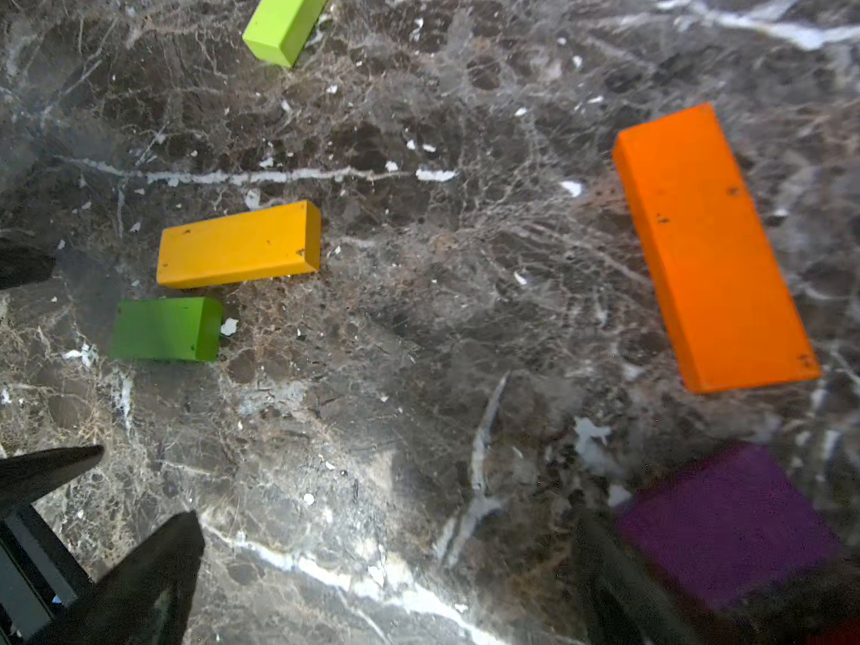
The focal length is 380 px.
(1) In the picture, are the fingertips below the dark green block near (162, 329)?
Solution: Yes.
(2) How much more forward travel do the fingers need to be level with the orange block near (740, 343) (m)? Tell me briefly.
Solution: The orange block near (740, 343): 0.039 m.
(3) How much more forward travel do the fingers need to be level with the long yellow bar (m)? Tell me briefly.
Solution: The long yellow bar: 0.115 m.
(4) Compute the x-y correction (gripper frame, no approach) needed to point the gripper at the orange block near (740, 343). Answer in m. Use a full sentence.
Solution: It's 0.109 m to the right and 0.028 m up in the gripper's frame.
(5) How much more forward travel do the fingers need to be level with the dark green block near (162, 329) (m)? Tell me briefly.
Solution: The dark green block near (162, 329): 0.108 m.
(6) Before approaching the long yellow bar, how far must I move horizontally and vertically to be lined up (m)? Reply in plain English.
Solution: 0.056 m to the left and 0.033 m up, then it's aligned.
